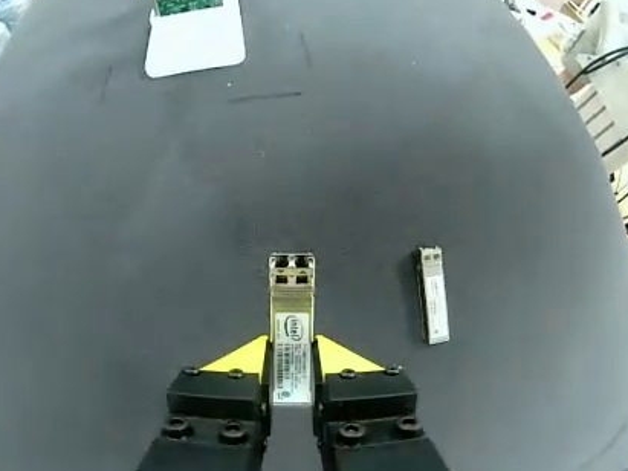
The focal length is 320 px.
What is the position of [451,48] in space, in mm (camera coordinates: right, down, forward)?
(140, -182, 258)

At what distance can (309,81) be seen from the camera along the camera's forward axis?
217mm

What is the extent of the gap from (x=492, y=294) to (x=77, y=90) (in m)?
0.350

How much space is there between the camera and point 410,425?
70 mm

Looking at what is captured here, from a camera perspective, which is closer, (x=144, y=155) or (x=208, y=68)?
(x=144, y=155)

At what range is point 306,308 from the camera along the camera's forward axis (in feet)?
0.338

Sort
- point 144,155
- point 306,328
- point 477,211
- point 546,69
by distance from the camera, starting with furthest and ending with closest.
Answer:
point 546,69 → point 477,211 → point 144,155 → point 306,328

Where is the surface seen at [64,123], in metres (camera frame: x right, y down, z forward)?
(-0.191, -0.085, 0.182)

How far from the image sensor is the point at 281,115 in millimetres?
205

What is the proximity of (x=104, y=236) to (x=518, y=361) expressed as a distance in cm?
28.1

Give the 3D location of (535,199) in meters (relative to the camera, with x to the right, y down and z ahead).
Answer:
(0.183, -0.026, 0.218)

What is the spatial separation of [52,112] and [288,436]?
0.289 meters

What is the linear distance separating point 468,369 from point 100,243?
238 millimetres

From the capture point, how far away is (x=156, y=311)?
0.520 ft

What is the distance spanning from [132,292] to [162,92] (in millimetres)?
144

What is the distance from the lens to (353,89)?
22.1 centimetres

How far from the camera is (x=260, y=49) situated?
0.222 meters

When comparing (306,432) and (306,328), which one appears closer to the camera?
(306,328)

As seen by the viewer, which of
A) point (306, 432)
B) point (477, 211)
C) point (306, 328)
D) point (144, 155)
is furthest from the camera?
point (477, 211)

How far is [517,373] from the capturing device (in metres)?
0.173

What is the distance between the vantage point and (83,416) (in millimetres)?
130

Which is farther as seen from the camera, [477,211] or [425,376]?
[477,211]
